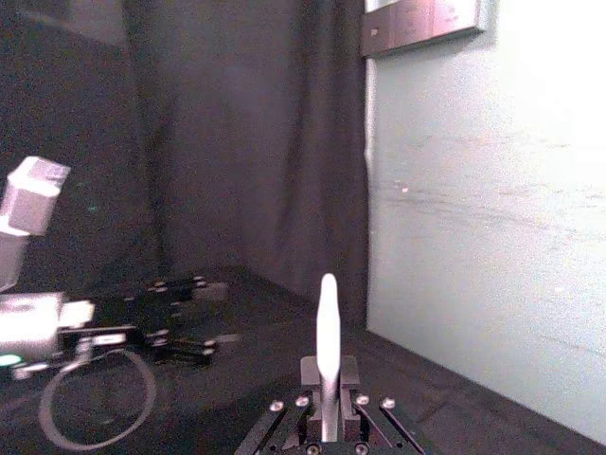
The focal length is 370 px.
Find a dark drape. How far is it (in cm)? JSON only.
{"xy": [251, 85], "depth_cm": 80.0}
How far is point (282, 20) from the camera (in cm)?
78.5
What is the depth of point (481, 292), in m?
0.733
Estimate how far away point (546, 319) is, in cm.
64.7
